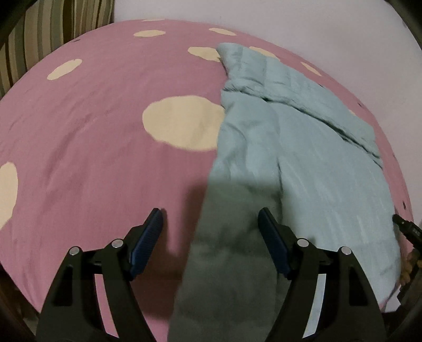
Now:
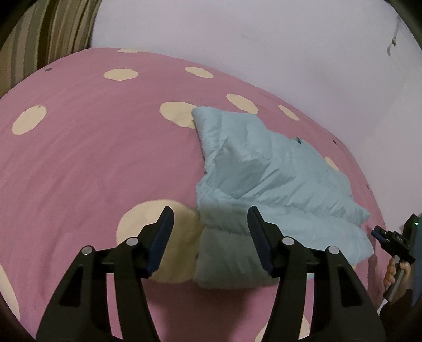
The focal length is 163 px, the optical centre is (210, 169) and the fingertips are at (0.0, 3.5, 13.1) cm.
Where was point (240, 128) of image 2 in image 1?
[260, 58]
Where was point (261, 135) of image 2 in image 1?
[279, 66]
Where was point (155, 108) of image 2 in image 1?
[184, 50]
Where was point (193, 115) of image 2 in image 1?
[217, 50]
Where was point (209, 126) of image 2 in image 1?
[232, 52]
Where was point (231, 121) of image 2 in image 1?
[252, 52]
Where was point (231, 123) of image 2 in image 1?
[251, 53]
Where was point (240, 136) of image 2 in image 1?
[260, 63]
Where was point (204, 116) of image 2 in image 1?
[227, 47]
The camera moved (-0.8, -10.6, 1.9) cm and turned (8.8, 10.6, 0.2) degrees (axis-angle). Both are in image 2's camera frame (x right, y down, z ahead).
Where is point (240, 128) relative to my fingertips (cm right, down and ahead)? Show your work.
In image 1: (260, 58)
Lens distortion: too large to triangulate
Estimated depth ≈ 29.2 cm
Right of the camera ≈ 5.7 cm
Down from the camera ≈ -7.7 cm
From the fingertips = (right, down, depth) - fingertips = (5.7, -7.7, 29.2) - (0.0, 3.5, 13.1) = (5.7, -11.2, 16.1) cm
If I closed now, would that point be between the fingertips? no
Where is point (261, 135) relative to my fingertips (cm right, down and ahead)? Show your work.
In image 1: (279, 66)
Lens distortion: too large to triangulate
Estimated depth ≈ 31.2 cm
Right of the camera ≈ 10.3 cm
Down from the camera ≈ -7.0 cm
From the fingertips = (right, down, depth) - fingertips = (10.3, -7.0, 31.2) - (0.0, 3.5, 13.1) = (10.3, -10.5, 18.1) cm
If I closed now, would that point be between the fingertips? no
